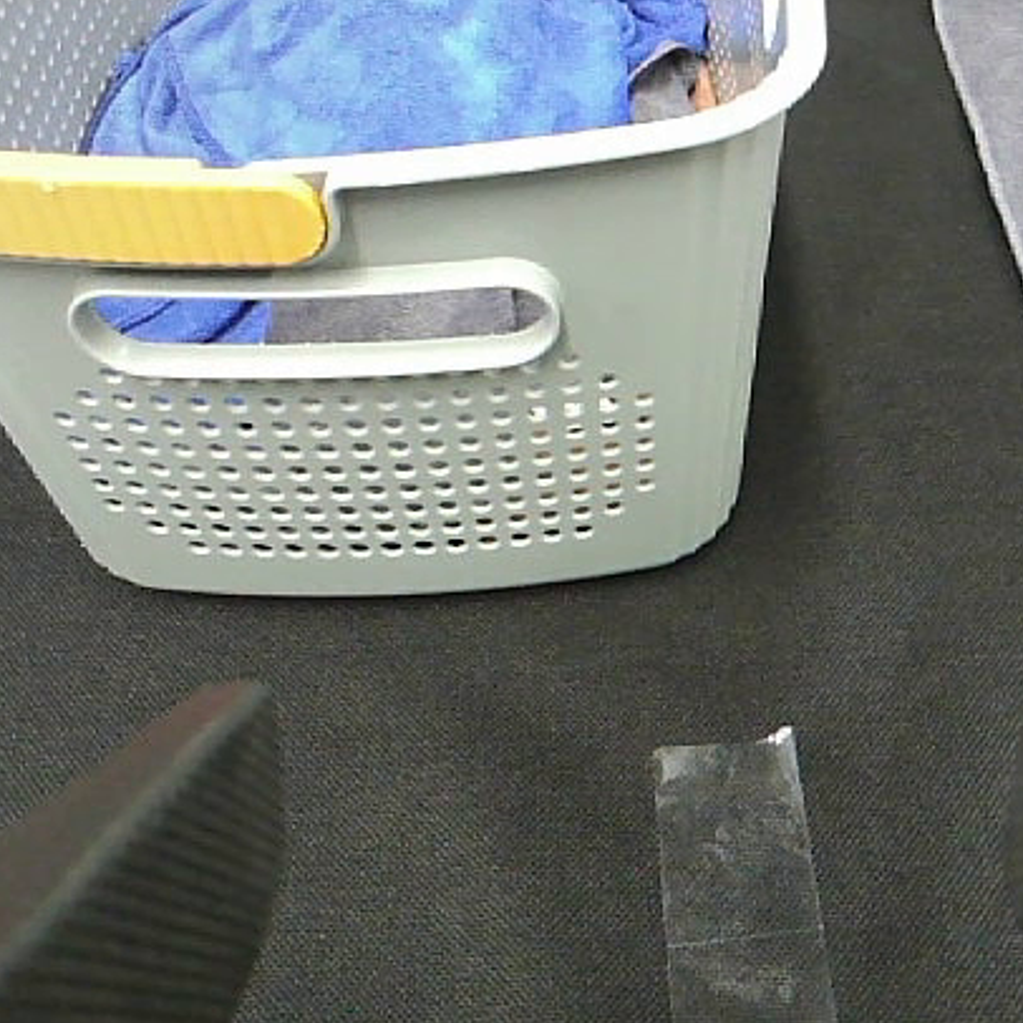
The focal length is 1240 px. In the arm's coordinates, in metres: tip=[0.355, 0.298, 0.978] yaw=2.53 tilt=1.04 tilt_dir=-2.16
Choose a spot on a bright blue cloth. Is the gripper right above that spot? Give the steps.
Bright blue cloth: at (379, 51)
Where the gripper would land: below the image
Gap right in the image: about -0.107 m
Gap up in the image: about 0.370 m
Image right, in the arm's axes = (cos(yaw), sin(yaw)) = (cos(2.53), sin(2.53)) = (-0.819, 0.574)
Image up, in the arm's axes = (-sin(yaw), cos(yaw)) = (-0.574, -0.819)
Move = gap right * image right + gap up * image up = -0.107 * (-0.819, 0.574) + 0.370 * (-0.574, -0.819) = (-0.125, -0.364) m
Target = tip + move = (0.355, 0.298) + (-0.125, -0.364) = (0.230, -0.066) m
Distance to move = sqrt((-0.125)^2 + (-0.364)^2) = 0.385 m
Lined up (within 0.02 m)? 0.385 >= 0.02, so no
